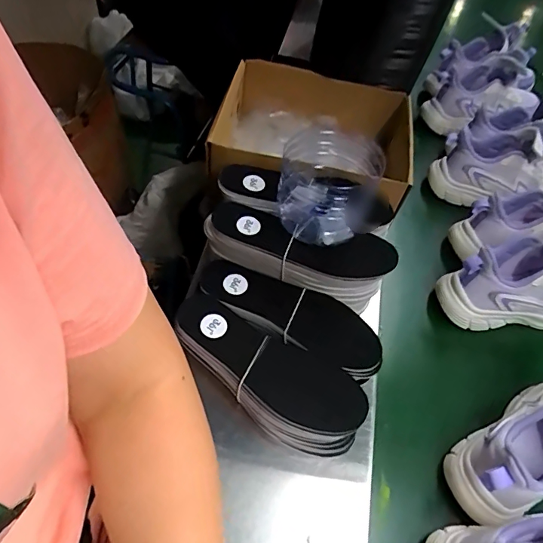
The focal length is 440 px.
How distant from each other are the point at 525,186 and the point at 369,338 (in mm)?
383

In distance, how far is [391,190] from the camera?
534mm

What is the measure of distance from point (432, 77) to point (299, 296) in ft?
1.765

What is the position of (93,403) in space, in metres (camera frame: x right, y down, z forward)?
(-0.100, 0.074, 0.251)

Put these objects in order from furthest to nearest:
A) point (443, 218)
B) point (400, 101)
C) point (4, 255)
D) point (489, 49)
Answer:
point (489, 49) → point (443, 218) → point (400, 101) → point (4, 255)

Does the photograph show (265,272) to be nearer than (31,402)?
No

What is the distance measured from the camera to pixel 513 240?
0.564 m

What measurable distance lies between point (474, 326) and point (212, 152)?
0.396 metres

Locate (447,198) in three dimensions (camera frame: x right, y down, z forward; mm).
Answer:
(278, -115, 702)

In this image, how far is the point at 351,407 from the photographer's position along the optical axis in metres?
0.421

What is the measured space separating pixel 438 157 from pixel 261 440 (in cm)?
53.2

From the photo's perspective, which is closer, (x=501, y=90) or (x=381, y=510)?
(x=381, y=510)

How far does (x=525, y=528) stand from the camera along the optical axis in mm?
372

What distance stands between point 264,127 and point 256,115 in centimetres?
3.2

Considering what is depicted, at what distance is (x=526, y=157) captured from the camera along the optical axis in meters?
0.634

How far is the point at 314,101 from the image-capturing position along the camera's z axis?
0.669 metres

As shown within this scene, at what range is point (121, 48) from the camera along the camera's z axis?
4.318ft

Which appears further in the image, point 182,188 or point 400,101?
point 182,188

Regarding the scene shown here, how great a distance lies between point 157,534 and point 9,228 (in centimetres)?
17.5

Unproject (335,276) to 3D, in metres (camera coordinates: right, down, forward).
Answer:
(0.067, 0.005, 0.463)

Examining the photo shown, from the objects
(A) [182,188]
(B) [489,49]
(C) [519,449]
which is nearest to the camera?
(C) [519,449]

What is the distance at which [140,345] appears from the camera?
10.17 inches

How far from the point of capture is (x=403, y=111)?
0.617 meters
